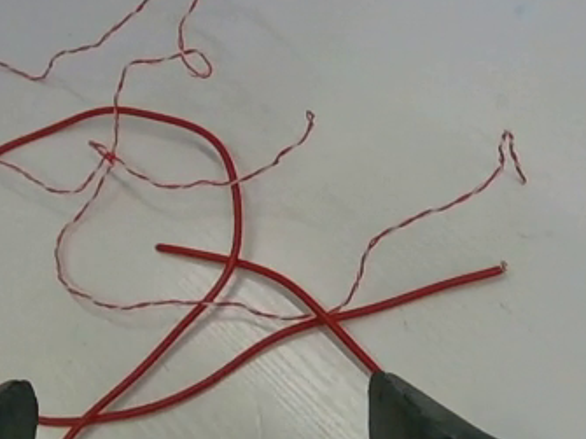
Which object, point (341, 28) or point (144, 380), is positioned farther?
point (341, 28)

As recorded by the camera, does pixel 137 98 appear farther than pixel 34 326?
Yes

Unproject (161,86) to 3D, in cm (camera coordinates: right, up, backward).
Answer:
(-5.8, 5.8, -30.7)

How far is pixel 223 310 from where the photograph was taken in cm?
25.4

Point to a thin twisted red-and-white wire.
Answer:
(329,317)

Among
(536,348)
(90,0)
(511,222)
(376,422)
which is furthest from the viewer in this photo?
(90,0)

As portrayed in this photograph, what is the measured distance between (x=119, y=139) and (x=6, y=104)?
0.064 m

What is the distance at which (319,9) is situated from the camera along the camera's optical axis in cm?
31.4

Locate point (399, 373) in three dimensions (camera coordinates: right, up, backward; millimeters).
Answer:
(36, -52, -235)

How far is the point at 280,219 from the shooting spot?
269mm

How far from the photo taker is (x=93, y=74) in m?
0.316

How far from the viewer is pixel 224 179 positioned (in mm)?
281

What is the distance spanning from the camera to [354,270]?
255mm

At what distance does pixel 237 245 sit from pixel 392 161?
68mm

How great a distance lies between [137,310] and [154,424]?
45 mm

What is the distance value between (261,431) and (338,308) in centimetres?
5.1

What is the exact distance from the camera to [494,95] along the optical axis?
28.3 centimetres

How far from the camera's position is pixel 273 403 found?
235mm
